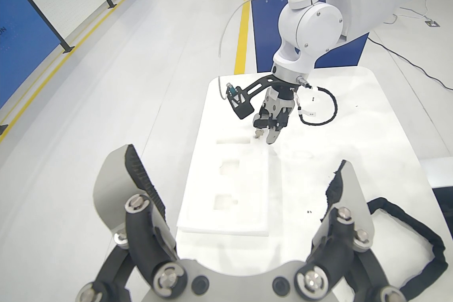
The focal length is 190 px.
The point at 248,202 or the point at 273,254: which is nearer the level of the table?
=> the point at 273,254
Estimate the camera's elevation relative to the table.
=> 0.45 meters
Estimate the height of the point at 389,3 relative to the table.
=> 0.32 meters
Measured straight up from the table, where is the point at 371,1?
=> 0.32 meters
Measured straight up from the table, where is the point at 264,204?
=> 0.04 meters
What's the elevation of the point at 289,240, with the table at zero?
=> 0.00 meters
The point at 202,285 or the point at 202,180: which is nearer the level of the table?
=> the point at 202,180
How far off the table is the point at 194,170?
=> 0.03 meters
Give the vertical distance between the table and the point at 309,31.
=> 0.30 meters
